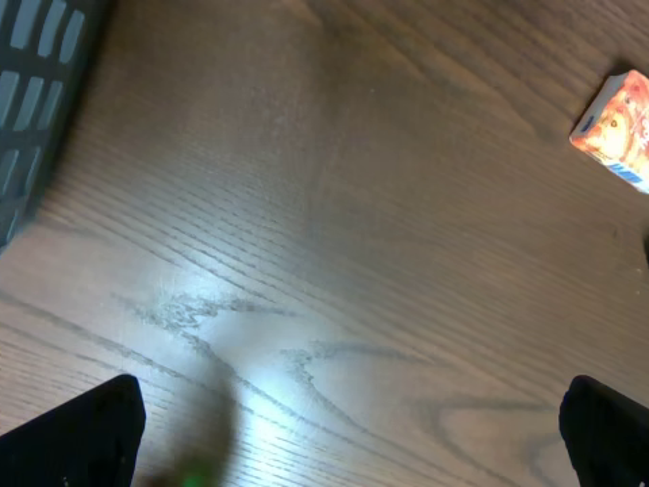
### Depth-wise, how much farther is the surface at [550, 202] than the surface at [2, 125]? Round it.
That's about 11 cm.

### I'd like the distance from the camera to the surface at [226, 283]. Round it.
About 31 cm from the camera.

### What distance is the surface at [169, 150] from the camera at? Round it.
Somewhere near 29 cm.

